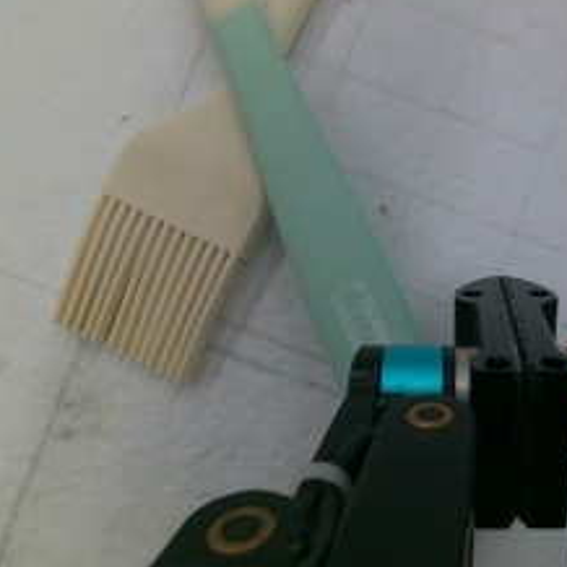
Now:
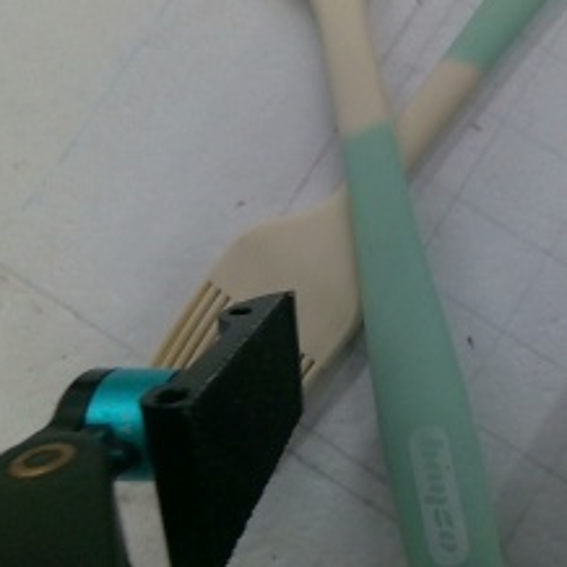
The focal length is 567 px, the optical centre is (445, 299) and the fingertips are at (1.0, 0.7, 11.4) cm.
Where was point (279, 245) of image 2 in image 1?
[170, 146]
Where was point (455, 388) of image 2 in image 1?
[371, 246]
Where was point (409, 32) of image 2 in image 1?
out of view
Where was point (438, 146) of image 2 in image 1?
[314, 24]
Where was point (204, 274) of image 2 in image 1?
[98, 189]
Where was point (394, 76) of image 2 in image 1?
out of view
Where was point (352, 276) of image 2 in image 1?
[250, 162]
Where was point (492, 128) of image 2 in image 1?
out of view
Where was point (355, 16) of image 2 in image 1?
out of view
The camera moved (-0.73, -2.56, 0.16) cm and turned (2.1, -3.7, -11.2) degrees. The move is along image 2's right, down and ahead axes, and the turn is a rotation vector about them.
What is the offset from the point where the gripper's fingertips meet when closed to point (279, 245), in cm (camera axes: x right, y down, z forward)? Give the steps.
In image 1: (170, 146)
Lens distortion: small
Without the rotation = (170, 146) rotated by (-2.1, 3.7, 11.2) degrees = (248, 127)
Parallax in y = 127 − 245 = -118 px
Pixels from centre = 127 − 299 = -172 px
Depth = (focal length × move down − pixels from centre × move ahead) ÷ parallax = (567 × (-2.56) − (-172) × 0.16) ÷ (-118) = (-1451.52 − (-27.52)) ÷ (-118) = -1424 ÷ (-118) = 12.1 cm
Right of the camera = (x − centre x) × depth ÷ focal length = (279 − 445) × 12.1 ÷ 567 = -3.5 cm
Down from the camera = (y − centre y) × depth ÷ focal length = (245 − 299) × 12.1 ÷ 567 = -1.2 cm
From the fingertips = (right, down, depth) − fingertips = (-3.5, -1.2, 12.1) − (1.0, 0.7, 11.4) = (-4.5, -1.9, 0.7) cm
Would the fingertips close on that exact spot? maybe
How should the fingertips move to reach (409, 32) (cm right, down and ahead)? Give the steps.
In image 1: out of view, so can't triangulate
Depth ≈ 12.8 cm
Right of the camera = (x − centre x) × depth ÷ focal length = (409 − 445) × 12.8 ÷ 567 = -0.8 cm
Down from the camera = (y − centre y) × depth ÷ focal length = (32 − 299) × 12.8 ÷ 567 = -6.0 cm
From the fingertips = (right, down, depth) − fingertips = (-0.8, -6.0, 12.8) − (1.0, 0.7, 11.4) = (-1.8, -6.7, 1.4) cm
Would the fingertips close on that exact spot? no
